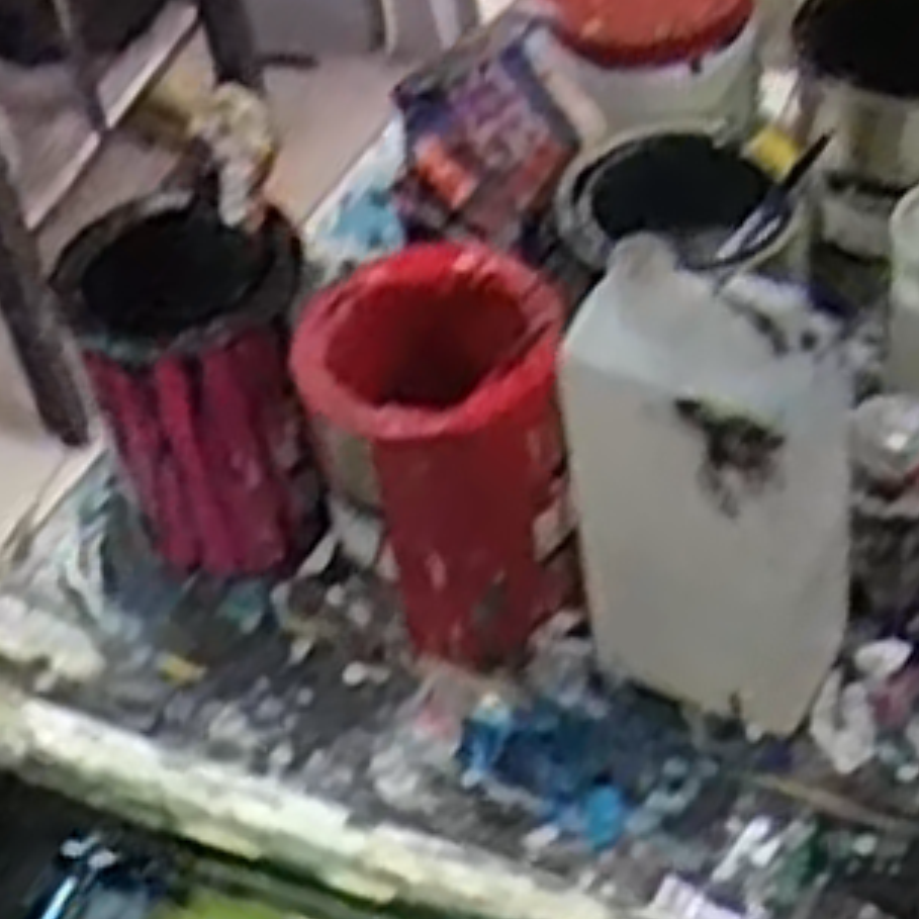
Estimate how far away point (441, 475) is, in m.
0.822
